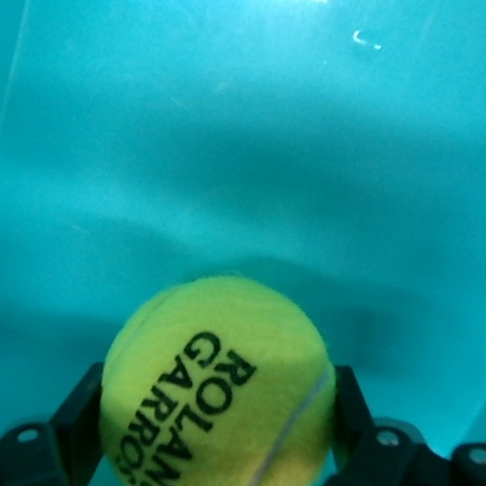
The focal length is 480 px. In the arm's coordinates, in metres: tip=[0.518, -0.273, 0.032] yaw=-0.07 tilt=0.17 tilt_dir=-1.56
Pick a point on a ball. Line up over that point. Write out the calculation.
Ball: at (217, 391)
Where the gripper would land: (228, 338)
Error right in the picture ~ 0.000 m
Error up in the picture ~ 0.027 m (as if seen from straight overhead; perspective puts the point's pixel below the landing spot)
Picture right, in the arm's axes = (cos(yaw), sin(yaw)) = (cos(-0.07), sin(-0.07)) = (0.998, -0.070)
Picture up, in the arm's axes = (-sin(yaw), cos(yaw)) = (0.070, 0.998)
Move = error right * picture right + error up * picture up = 0.000 * (0.998, -0.070) + 0.027 * (0.070, 0.998) = (0.002, 0.027) m
New position = tip + move = (0.518, -0.273) + (0.002, 0.027) = (0.520, -0.246) m
Length of the move = sqrt(0.002**2 + 0.027**2) = 0.027 m
Lined up before the move (within 0.02 m)? 0.027 >= 0.02, so no
